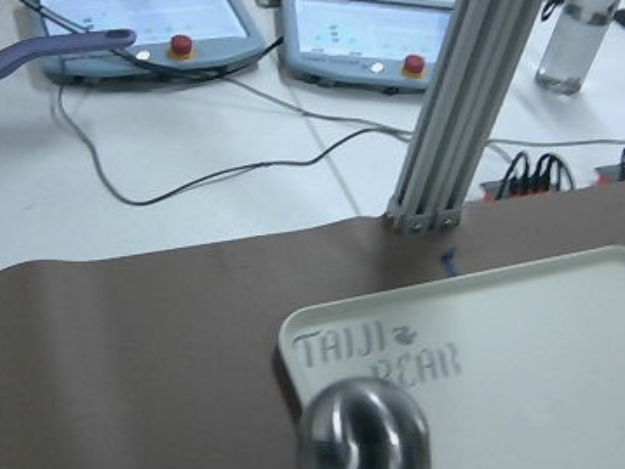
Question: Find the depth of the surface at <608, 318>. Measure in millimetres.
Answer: 720

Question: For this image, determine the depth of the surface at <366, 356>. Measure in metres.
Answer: 0.645

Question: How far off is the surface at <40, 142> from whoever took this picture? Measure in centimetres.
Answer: 91.8

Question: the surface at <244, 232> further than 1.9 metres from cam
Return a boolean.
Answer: False

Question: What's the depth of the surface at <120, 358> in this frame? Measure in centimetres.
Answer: 60.6

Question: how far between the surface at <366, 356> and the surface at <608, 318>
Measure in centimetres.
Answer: 23.1

